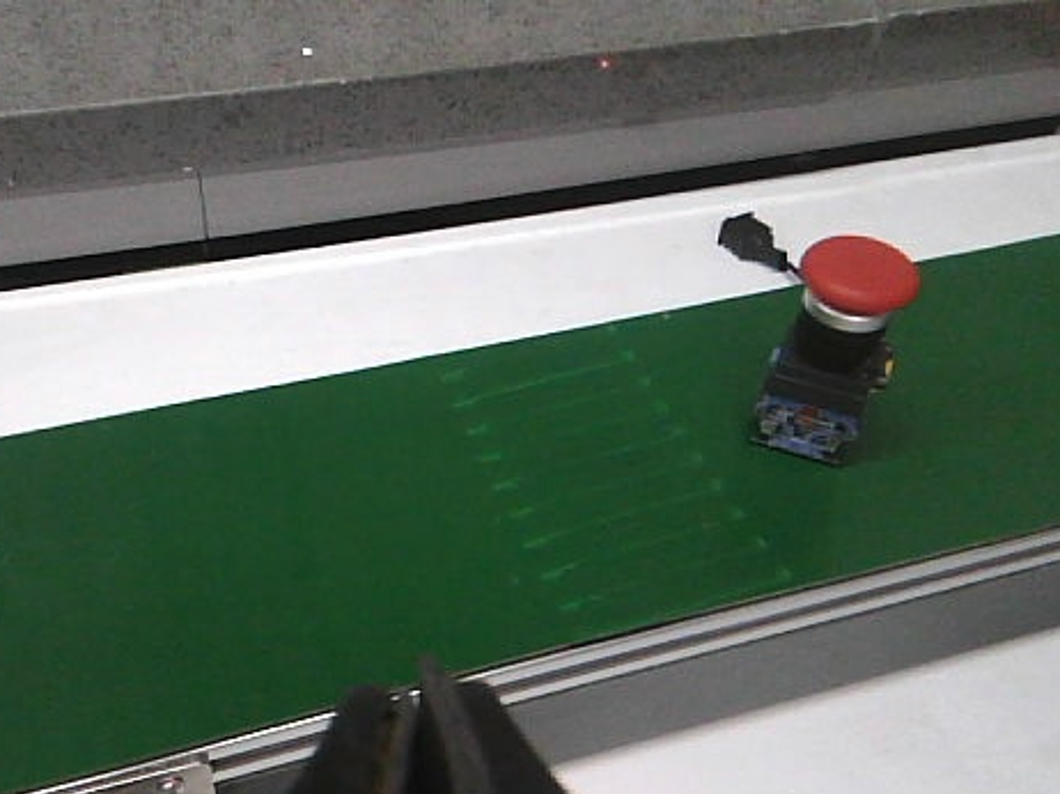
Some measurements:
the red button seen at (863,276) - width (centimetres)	3.6
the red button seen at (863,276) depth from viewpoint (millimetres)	365
